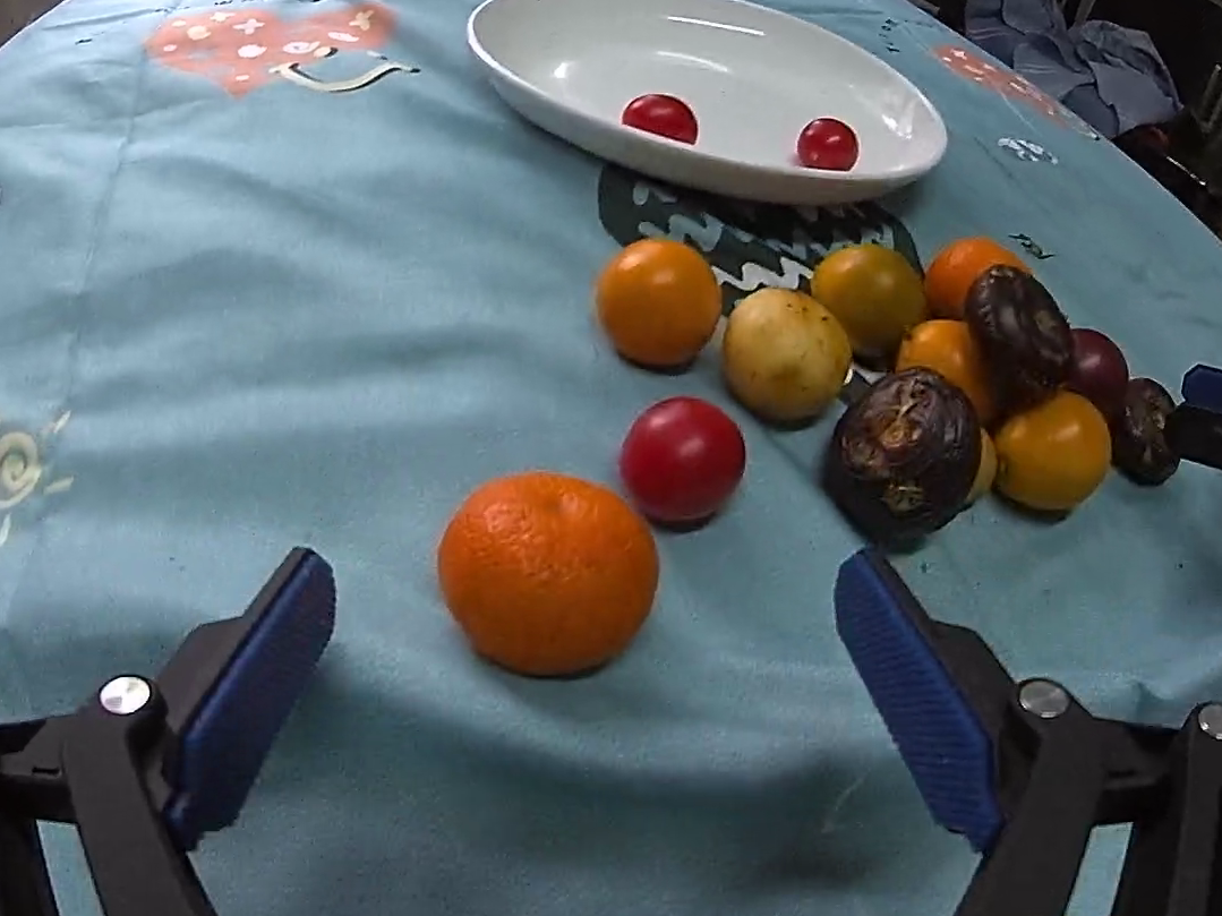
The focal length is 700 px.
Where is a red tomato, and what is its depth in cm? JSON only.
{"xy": [685, 448], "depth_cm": 16.2}
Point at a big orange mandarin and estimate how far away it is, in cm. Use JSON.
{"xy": [547, 566], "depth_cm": 12.4}
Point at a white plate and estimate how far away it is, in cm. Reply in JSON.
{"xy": [566, 50], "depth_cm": 37.6}
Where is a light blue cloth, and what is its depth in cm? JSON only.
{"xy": [667, 883], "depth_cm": 10.7}
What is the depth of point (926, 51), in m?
0.510
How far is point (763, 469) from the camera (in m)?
0.186
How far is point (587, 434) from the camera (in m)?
0.189
